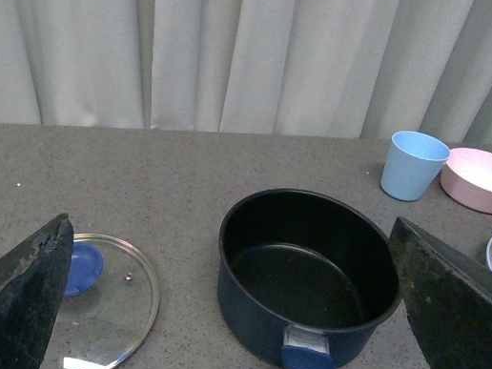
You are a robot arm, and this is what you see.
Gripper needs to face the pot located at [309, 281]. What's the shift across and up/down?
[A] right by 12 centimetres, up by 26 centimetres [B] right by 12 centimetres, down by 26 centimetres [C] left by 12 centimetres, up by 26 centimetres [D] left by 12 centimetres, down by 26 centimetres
[B] right by 12 centimetres, down by 26 centimetres
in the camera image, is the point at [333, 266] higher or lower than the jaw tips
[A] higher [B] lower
[B] lower
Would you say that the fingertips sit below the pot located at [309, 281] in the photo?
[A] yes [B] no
[B] no
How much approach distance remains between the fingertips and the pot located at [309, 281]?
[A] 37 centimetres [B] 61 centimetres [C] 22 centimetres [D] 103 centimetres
[C] 22 centimetres
